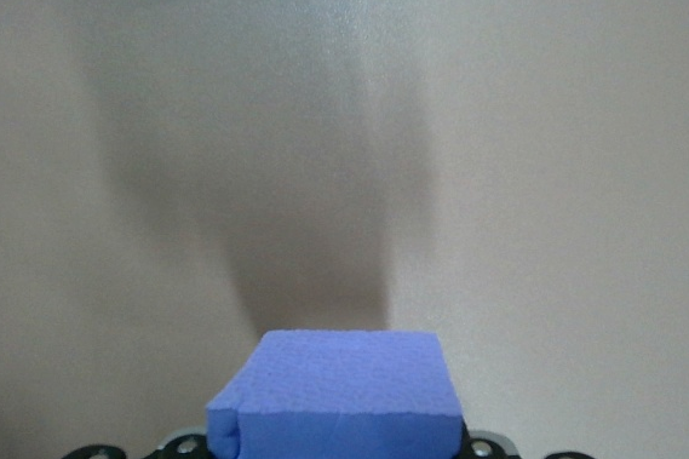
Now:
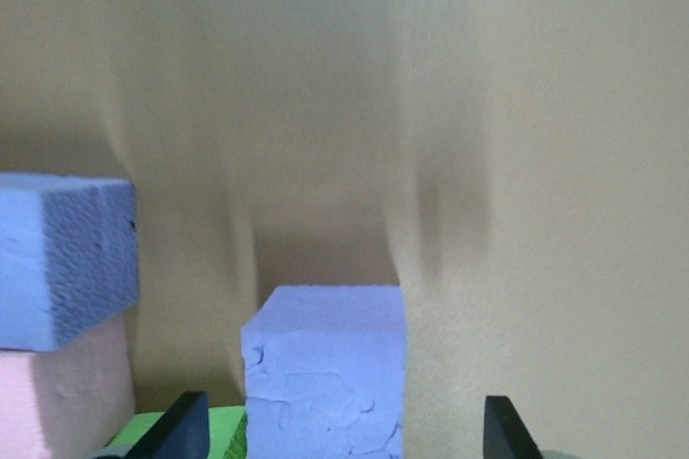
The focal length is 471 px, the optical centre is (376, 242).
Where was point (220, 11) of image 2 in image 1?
[120, 391]
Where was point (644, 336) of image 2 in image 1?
out of view
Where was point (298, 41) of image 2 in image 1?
[192, 407]
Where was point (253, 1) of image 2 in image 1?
[148, 381]
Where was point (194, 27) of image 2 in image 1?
[98, 406]
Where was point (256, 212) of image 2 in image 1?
out of view
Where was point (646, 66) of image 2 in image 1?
[495, 391]
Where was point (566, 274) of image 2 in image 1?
out of view
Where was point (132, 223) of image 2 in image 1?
out of view
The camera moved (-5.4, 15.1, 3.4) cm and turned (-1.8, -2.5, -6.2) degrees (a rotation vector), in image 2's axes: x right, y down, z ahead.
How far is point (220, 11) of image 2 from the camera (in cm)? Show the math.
Match in image 1: (120, 391)
Lens distortion: small
With the camera's turn undone = (120, 391) rotated by (1.8, 2.5, 6.2) degrees = (135, 345)
Shift in y = 345 - 11 = 334 px
Pixels from centre = 345 - 242 = 103 px
Depth = (focal length * move down - pixels from centre * move ahead) / shift = (471 * 15.1 - 103 * 3.4) / 334 = (7112.1 - 350.2) / 334 = 6761.9 / 334 = 20.2 cm
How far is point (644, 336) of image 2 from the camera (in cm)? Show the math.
Match in image 1: out of view, so can't triangulate
Depth: about 22.5 cm
